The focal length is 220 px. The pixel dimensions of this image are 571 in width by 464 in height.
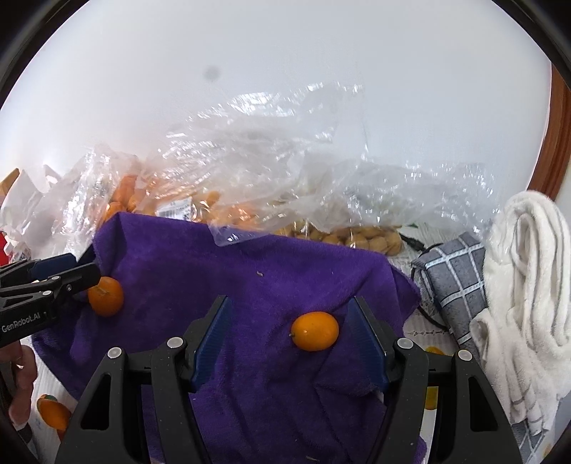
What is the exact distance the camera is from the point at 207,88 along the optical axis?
21.8 cm

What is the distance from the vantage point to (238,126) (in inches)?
8.93

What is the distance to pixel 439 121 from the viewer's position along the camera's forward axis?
21.6cm

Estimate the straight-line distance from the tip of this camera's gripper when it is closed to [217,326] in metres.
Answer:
0.05

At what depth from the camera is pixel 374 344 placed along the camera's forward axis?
0.235 feet

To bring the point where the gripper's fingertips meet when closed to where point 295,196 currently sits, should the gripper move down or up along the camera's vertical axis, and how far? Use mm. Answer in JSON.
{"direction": "up", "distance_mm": 82}

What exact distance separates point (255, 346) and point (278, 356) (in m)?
0.02

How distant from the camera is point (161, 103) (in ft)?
0.74

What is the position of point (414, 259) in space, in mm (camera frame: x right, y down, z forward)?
(152, 20, 237)

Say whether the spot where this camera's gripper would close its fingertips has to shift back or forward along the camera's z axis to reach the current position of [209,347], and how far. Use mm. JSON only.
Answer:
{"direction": "back", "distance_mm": 56}

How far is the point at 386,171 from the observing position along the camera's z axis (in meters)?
0.18

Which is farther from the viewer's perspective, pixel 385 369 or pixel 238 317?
pixel 238 317

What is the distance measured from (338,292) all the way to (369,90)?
238 mm

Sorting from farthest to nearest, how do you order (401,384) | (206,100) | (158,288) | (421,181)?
(206,100)
(158,288)
(421,181)
(401,384)

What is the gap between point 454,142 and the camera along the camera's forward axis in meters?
0.23

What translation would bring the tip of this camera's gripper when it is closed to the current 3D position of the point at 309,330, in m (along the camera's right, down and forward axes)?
(0.013, 0.026, 0.020)

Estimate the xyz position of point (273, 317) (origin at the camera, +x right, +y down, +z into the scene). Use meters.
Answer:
(-0.014, 0.062, 0.176)

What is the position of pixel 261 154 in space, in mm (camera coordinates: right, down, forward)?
(-32, -99, 230)

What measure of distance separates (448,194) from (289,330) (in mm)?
182

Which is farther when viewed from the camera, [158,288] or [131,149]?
[131,149]

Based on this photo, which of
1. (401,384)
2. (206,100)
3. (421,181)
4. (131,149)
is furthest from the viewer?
(131,149)

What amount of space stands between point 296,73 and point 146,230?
25.6 centimetres

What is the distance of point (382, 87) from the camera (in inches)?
8.02

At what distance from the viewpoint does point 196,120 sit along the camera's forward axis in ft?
0.75

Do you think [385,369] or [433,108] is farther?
[433,108]

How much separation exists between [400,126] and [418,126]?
0.095ft

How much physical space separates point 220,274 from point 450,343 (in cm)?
24.8
